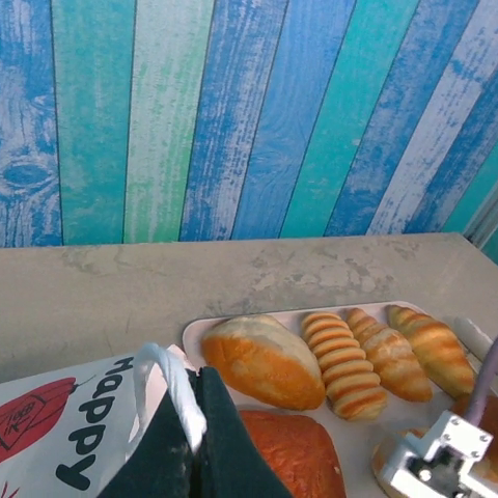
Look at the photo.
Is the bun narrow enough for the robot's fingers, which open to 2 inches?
Nope
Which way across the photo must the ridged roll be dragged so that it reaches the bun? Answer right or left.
Left
